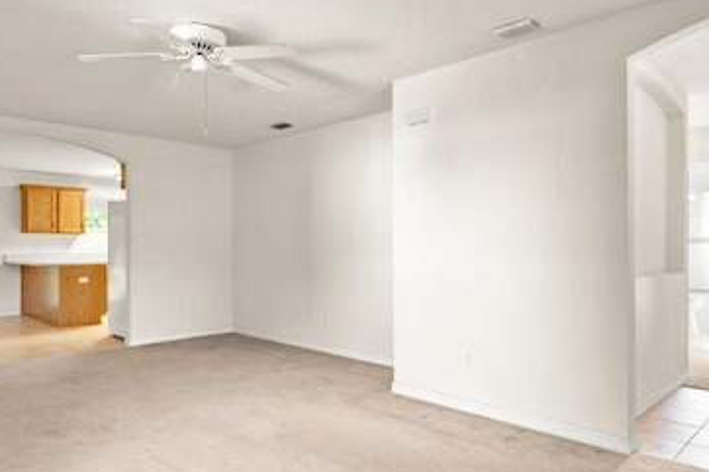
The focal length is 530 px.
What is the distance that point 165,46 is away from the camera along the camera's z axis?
381 centimetres

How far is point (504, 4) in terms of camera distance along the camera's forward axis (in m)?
3.20

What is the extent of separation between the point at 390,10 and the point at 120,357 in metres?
4.94

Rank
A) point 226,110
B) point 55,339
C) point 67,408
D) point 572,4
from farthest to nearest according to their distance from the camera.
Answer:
point 55,339, point 226,110, point 67,408, point 572,4

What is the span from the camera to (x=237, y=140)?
728 centimetres

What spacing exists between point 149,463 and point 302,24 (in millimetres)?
2883

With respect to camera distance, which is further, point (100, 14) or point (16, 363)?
point (16, 363)

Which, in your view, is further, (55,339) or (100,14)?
(55,339)

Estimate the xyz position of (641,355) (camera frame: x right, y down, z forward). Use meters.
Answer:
(2.23, 0.93, 4.05)

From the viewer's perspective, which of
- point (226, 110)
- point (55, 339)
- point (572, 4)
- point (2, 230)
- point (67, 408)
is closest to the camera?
point (572, 4)

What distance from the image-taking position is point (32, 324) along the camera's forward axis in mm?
8667

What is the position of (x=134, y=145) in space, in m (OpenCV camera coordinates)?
(-2.87, -1.17, 6.95)

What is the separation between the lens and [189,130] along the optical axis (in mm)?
6632

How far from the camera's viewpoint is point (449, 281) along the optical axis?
13.9 ft

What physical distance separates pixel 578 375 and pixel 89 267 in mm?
7556

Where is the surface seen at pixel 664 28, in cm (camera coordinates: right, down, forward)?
(185, -124, 313)

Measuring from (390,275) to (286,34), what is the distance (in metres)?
2.88

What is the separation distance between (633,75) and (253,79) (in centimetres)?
263

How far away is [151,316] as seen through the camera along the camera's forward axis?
7.10 meters

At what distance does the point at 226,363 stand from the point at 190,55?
3452 millimetres

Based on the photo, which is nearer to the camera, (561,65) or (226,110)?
(561,65)

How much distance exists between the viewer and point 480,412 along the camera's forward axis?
396 centimetres

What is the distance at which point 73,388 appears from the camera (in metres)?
4.79
